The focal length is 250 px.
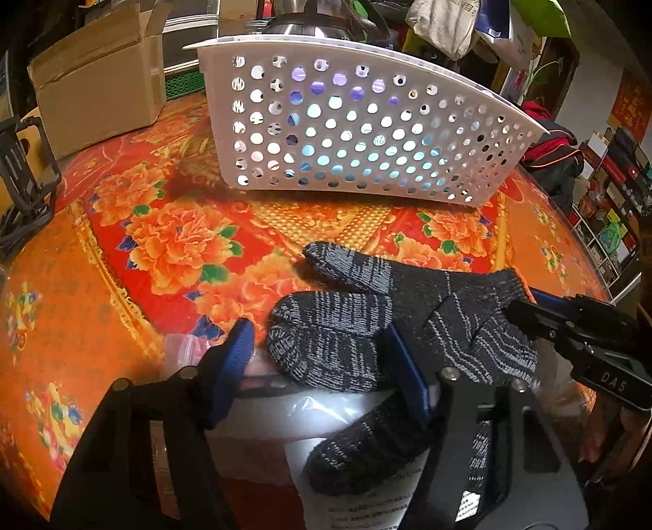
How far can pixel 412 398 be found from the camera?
7.2 cm

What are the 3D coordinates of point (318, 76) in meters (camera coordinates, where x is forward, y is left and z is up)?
(0.112, 0.001, 0.100)

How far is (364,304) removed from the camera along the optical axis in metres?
0.13

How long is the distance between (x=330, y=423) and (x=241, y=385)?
0.04 m

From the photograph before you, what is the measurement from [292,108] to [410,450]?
18.7 centimetres

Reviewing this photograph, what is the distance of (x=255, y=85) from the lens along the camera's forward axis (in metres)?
0.11

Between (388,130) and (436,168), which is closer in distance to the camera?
(388,130)

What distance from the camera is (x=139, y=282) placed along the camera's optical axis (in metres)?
0.14

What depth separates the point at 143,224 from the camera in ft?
0.54

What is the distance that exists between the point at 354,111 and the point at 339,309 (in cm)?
11.7

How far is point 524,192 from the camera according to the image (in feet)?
1.04

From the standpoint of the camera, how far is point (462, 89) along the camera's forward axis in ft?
0.37

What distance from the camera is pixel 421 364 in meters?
0.08

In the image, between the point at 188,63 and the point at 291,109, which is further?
the point at 188,63

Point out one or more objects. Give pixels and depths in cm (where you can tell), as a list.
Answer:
- orange flowered table (102,252)
- dark knit glove (407,323)
- cardboard box (97,85)
- black metal stand (20,171)
- clear plastic bag (310,411)
- white perforated basket (351,135): 14.9 cm

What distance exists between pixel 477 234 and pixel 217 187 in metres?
0.25

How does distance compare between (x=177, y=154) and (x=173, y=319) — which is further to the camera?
(x=177, y=154)

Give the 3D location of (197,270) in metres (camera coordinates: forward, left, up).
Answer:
(0.149, 0.079, -0.009)
